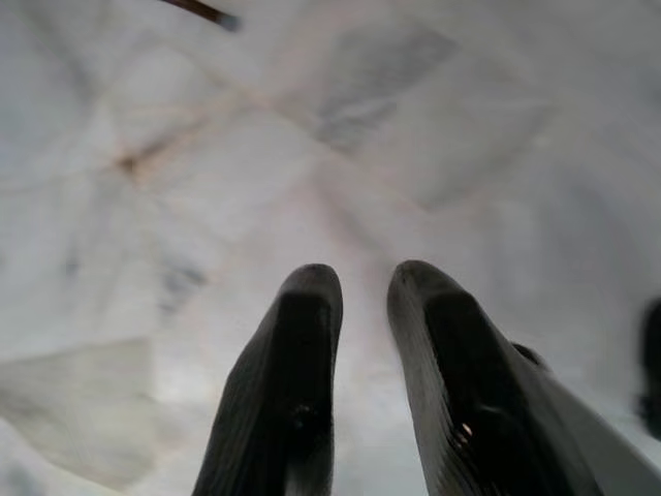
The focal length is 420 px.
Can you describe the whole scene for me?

Two dark gripper fingers reach in from the bottom of the view, with a gap between their tips. Beneath them is a blurry whitish surface with grey, pinkish and brown marbling. Part of a thin dark object shows at the top left, and something black is cut off at the right edge.

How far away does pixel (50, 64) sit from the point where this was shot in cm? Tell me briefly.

Looks like 85.0 cm.

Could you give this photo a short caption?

Gripper above a marbled surface

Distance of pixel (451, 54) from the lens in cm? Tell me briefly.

Around 79.7 cm.

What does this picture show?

It shows the two dark fingers of a gripper pointing over a pale, marble-patterned surface.

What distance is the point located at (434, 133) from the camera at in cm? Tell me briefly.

78.0 cm or so.

